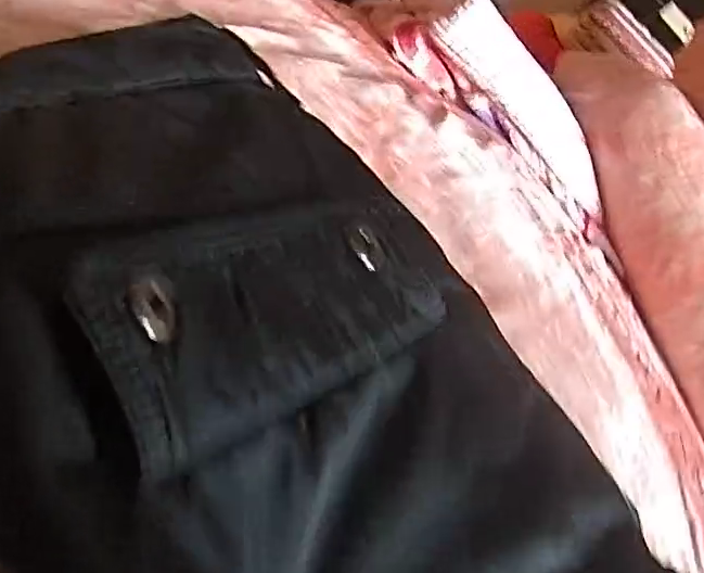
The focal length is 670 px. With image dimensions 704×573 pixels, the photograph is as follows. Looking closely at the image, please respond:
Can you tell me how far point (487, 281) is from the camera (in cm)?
38.9

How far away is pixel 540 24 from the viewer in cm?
115.5

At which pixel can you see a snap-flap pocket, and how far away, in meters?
(254, 301), 0.140 meters

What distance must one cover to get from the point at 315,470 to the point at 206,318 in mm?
37

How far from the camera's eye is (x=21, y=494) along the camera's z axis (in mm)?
100

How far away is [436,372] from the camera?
175 millimetres

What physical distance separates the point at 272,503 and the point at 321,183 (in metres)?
0.10

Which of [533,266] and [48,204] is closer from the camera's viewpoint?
[48,204]

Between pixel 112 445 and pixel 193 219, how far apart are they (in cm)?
5.9

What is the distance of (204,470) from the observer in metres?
0.11

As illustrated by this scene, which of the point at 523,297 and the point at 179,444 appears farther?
the point at 523,297

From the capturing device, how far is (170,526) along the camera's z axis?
0.341 ft

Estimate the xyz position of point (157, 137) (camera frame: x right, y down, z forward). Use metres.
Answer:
(-0.047, -0.040, 0.162)

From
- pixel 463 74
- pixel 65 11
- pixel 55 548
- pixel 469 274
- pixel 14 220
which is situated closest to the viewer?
pixel 55 548

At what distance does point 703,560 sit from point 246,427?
0.49m

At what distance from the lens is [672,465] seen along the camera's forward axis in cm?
50.0

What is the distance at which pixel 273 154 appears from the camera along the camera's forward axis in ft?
0.61

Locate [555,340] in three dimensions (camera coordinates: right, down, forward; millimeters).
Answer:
(133, 28, 421)
